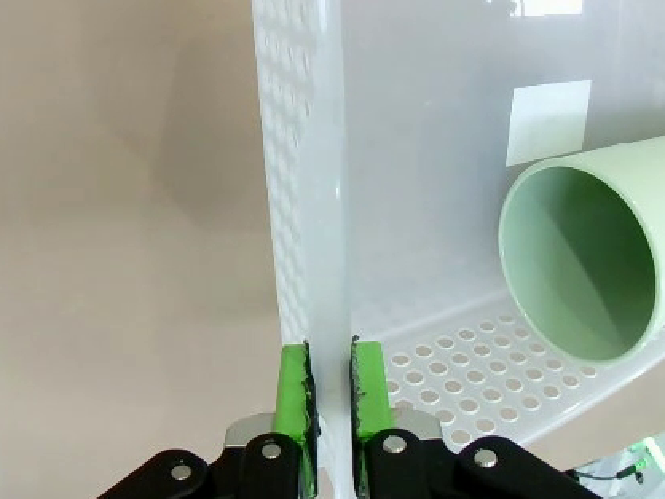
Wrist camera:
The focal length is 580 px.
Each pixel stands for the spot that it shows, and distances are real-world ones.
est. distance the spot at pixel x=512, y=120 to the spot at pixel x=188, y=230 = 15.0 centimetres
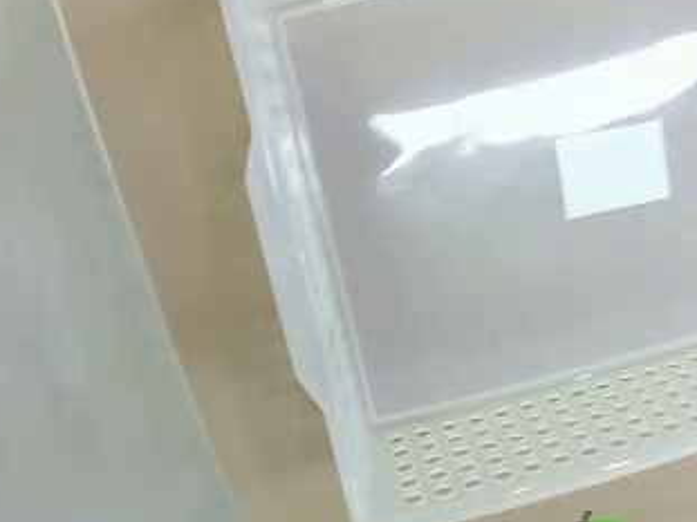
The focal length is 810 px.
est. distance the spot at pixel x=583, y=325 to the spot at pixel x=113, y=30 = 23.9 centimetres
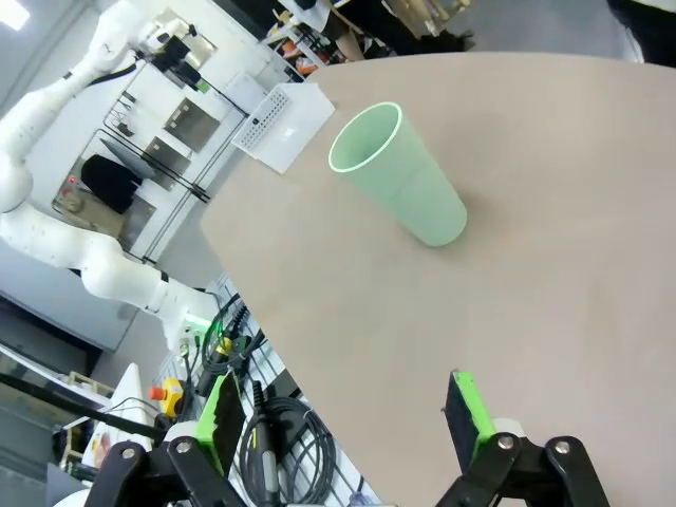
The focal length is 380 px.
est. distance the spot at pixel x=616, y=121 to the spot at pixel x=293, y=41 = 316.7 centimetres
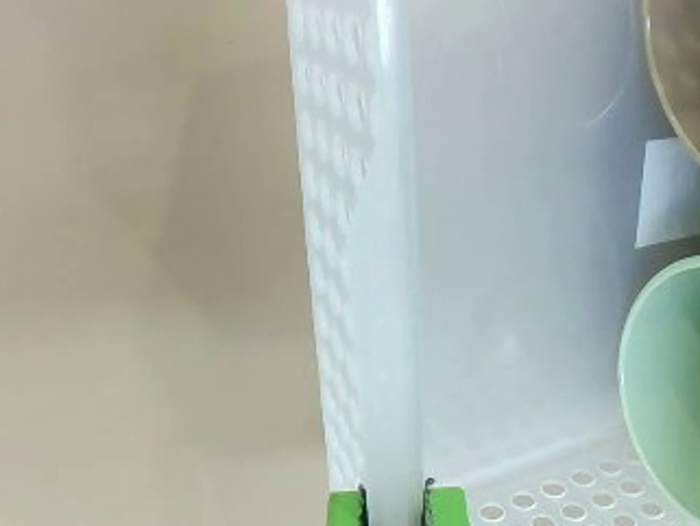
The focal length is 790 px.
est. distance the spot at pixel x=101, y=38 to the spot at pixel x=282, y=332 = 11.1 centimetres
